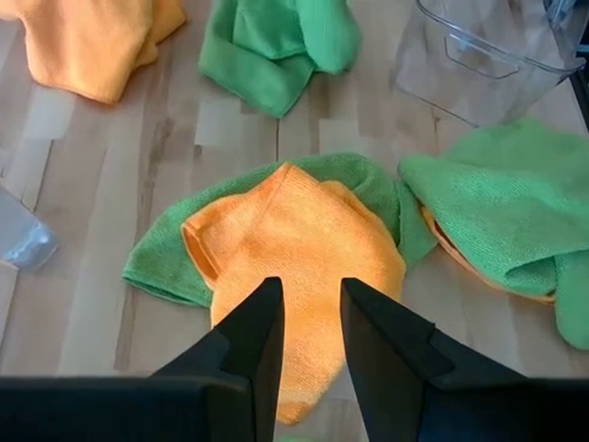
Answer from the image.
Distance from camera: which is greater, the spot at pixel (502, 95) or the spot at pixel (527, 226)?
the spot at pixel (502, 95)

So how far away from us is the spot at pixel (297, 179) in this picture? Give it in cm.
About 31.7 centimetres from the camera.

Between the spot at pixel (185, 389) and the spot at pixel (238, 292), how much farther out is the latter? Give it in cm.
The gap is 27.6 centimetres.

